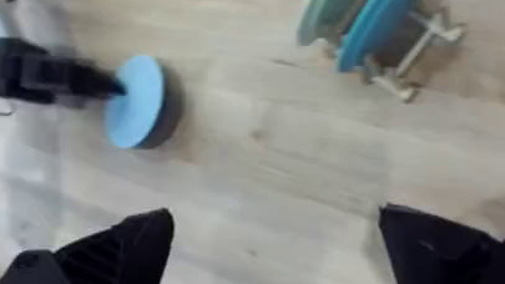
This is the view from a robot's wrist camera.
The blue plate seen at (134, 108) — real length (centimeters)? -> 11.2
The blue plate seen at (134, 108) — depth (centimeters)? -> 54.5
